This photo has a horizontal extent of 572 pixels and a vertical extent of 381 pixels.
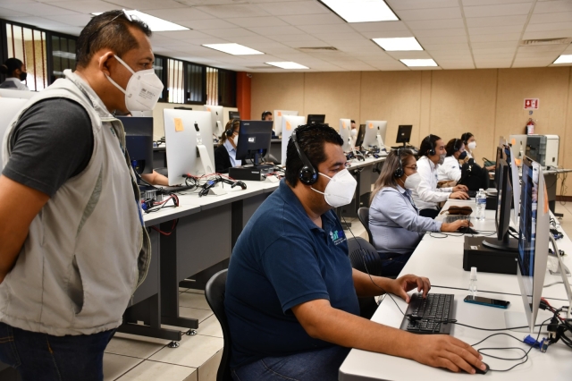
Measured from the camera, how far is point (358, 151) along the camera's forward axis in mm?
7582

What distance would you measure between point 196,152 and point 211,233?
555 millimetres

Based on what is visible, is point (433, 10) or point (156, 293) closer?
point (156, 293)

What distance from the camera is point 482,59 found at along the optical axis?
9.20m

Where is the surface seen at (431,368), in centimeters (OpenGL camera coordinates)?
(34, -42, -121)

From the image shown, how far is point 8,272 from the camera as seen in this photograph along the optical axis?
1107 millimetres

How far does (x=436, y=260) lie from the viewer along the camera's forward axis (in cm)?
229

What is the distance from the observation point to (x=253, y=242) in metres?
1.42

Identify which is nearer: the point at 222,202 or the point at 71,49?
the point at 222,202

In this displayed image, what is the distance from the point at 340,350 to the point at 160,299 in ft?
5.54

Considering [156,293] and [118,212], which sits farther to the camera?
[156,293]

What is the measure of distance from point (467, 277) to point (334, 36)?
5767 millimetres

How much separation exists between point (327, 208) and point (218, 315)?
1.53 ft

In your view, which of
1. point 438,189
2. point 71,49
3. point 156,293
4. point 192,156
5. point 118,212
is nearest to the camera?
point 118,212

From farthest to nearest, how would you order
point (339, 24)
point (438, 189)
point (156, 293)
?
point (339, 24), point (438, 189), point (156, 293)

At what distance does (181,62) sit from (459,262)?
356 inches

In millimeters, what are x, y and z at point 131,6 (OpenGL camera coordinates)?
(-1733, 2064, -5758)

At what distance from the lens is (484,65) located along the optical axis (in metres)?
10.1

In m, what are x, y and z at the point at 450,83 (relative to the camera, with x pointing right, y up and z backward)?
(3.53, 2.30, -11.03)

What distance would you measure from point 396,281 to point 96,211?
3.50ft

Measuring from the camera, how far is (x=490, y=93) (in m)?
10.7

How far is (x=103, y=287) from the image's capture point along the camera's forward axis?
1189 millimetres

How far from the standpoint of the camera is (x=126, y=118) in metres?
2.87
